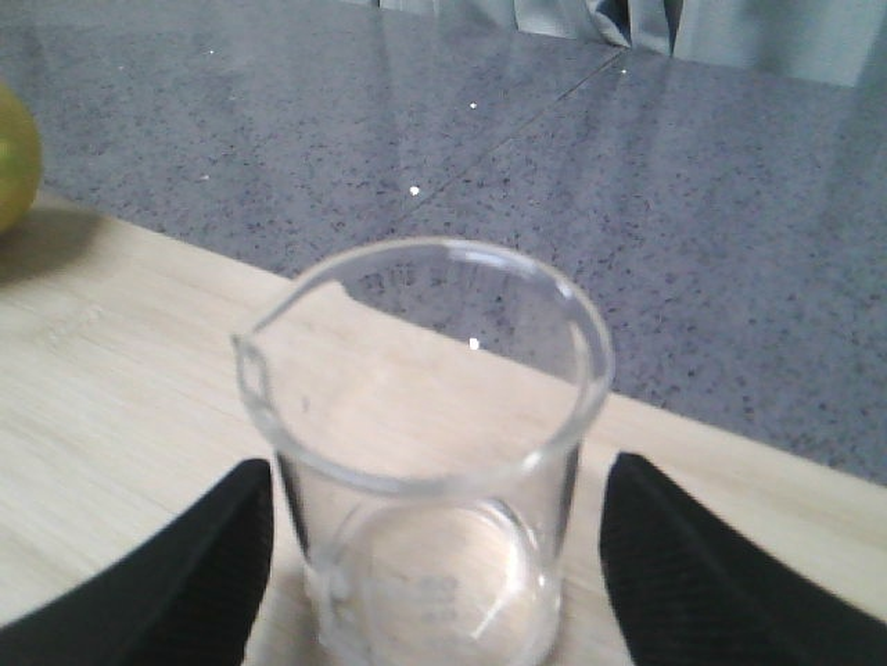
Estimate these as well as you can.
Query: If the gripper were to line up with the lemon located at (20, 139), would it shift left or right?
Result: left
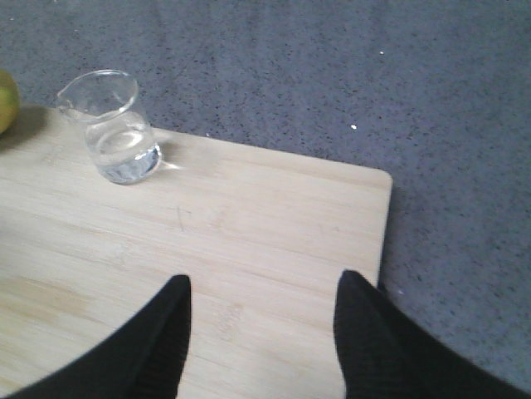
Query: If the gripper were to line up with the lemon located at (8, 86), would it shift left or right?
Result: left
